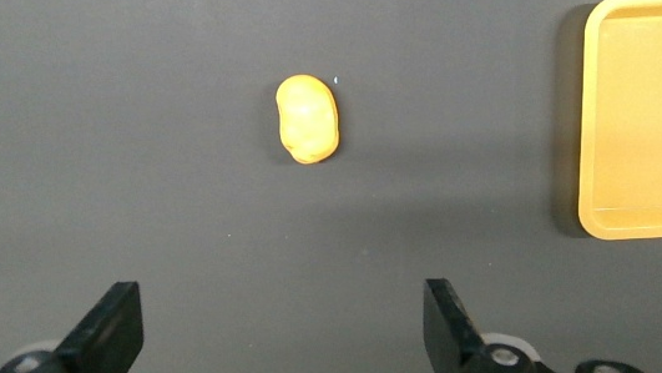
Question: Measured against the potato, does the tray at column 647, row 112 sit left or right in the frame?
Answer: Right.

Question: In terms of width, is the potato larger than 3 cm? Reply YES or NO.
Answer: YES.

